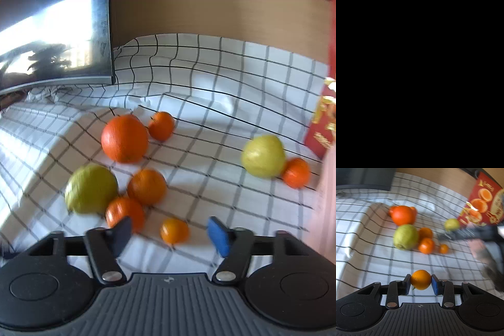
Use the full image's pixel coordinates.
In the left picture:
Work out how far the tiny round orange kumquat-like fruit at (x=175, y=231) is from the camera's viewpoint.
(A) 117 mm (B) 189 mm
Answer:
(B)
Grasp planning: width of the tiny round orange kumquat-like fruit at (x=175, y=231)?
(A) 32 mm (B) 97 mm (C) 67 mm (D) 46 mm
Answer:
(A)
